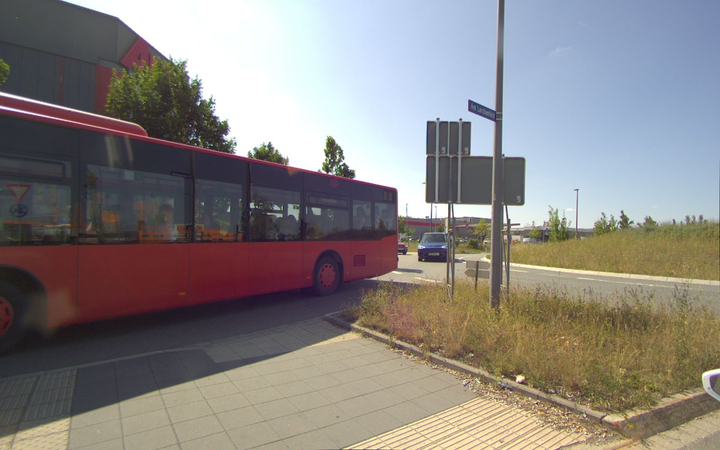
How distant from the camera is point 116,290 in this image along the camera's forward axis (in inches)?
202

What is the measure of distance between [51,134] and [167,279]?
92.5 inches

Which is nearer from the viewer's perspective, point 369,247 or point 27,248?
point 27,248

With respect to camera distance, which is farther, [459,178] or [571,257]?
[571,257]

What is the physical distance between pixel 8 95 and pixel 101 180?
275 cm

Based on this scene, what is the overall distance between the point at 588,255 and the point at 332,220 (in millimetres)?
13698

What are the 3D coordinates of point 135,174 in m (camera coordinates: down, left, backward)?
(-0.97, 4.32, -7.01)

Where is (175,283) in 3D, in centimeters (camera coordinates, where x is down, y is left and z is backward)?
(84, 295, -581)

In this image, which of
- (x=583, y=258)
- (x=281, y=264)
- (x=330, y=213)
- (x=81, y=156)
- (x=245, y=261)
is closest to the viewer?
(x=81, y=156)

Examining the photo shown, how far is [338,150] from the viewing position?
18814 millimetres

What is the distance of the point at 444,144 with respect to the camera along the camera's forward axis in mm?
7094

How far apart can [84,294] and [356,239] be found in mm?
5995

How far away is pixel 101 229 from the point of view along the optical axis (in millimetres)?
6395

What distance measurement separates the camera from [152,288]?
5.51 metres

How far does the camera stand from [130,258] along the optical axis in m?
5.27

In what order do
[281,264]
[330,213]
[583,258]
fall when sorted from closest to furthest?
[281,264], [330,213], [583,258]

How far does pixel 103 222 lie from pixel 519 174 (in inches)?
307

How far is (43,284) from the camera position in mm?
4510

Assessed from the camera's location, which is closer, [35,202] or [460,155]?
[35,202]

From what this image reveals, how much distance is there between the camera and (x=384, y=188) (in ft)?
35.9

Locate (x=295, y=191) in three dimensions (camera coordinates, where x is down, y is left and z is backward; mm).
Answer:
(-871, 1690, -9261)

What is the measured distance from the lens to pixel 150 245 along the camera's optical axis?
18.1ft

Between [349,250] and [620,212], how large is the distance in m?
67.9
